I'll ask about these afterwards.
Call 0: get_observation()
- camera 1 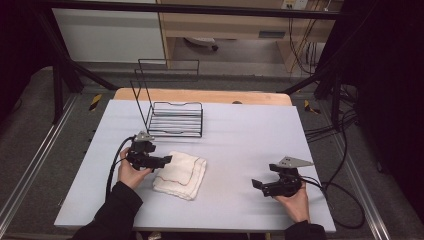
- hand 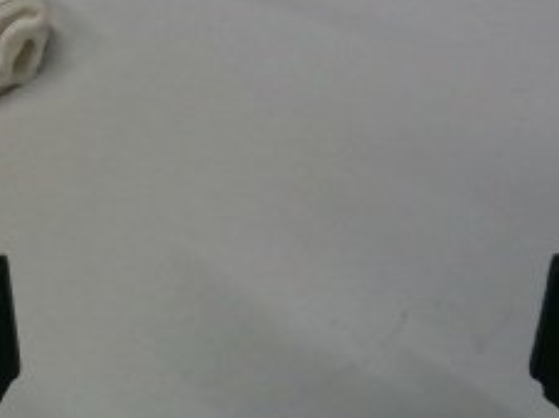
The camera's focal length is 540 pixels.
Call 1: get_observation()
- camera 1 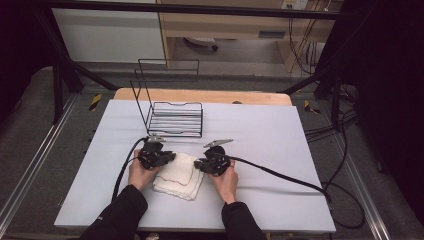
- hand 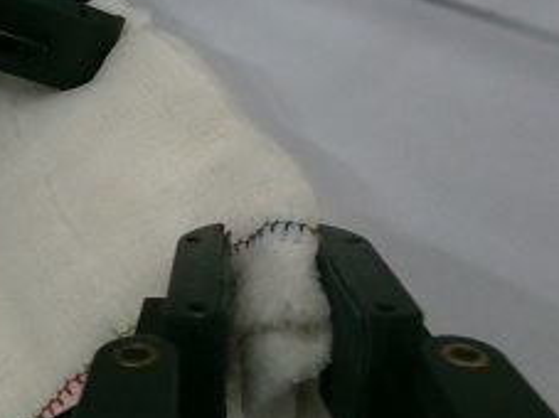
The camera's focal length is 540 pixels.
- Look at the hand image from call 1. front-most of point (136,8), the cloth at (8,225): the cloth at (8,225)
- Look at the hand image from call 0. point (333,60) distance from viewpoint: 20.9 cm
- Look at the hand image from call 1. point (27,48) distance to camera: 13.1 cm
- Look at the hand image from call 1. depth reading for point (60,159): 12.9 cm
